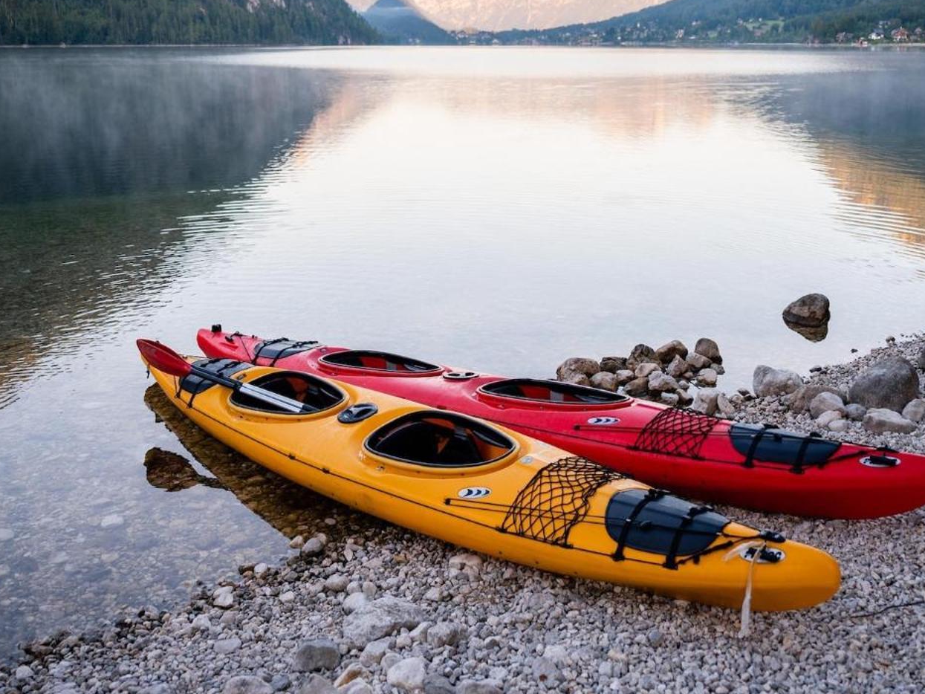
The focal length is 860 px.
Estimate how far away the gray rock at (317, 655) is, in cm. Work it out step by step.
Edges: (293, 657), (341, 652)
Physical span ≈ 35.6 cm
Span in the image = √((341 − 293)² + (657 − 652)²) = 48 px
Depth = focal length × physical span ÷ span in the image = 860 × 35.6 ÷ 48 = 637.8 cm
